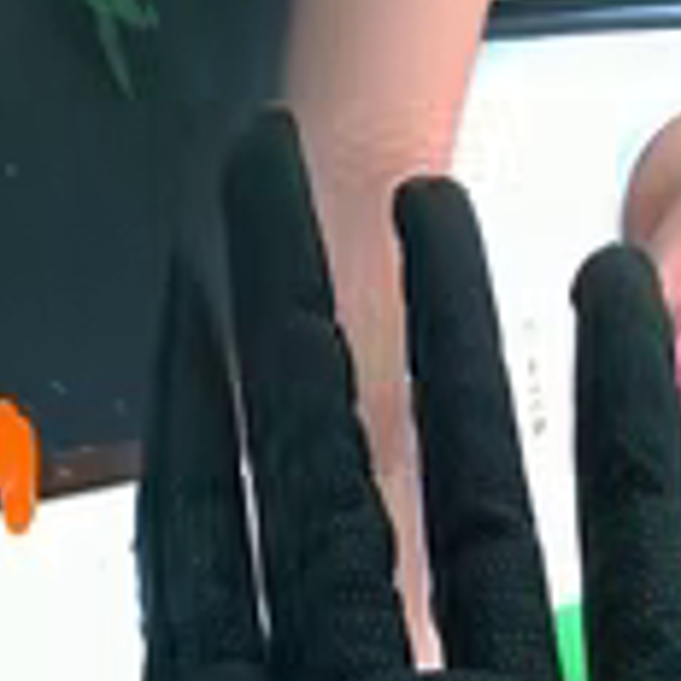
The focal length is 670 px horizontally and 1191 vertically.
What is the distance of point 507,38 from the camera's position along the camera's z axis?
0.506 m

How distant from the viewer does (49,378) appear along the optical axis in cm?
20.4

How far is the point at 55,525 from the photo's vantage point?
20.7 centimetres

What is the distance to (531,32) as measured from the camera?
1.634ft

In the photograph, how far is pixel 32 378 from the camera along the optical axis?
0.651 feet

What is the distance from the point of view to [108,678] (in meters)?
0.230

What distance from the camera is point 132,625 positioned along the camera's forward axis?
0.789ft

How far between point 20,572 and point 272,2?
0.203 meters

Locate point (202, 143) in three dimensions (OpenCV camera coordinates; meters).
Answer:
(-0.054, -0.044, 0.280)

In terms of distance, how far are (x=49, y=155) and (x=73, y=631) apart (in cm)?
8.1

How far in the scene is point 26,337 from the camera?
0.196 m

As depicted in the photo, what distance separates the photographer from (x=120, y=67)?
0.232m

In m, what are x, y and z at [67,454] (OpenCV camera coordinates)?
(-0.081, 0.020, 0.211)

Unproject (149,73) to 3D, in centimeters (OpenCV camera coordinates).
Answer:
(-6.6, -5.3, 24.7)
